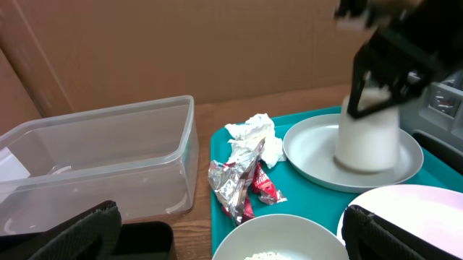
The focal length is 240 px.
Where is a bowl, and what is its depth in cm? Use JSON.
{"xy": [283, 234], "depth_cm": 22.8}
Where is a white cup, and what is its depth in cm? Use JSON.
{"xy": [367, 144], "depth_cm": 28.8}
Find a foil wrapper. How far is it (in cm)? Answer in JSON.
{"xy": [230, 178], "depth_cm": 29.1}
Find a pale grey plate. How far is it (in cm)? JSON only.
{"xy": [311, 137], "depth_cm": 40.4}
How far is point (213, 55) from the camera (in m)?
0.572
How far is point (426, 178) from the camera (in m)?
0.300
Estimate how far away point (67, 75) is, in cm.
60.9
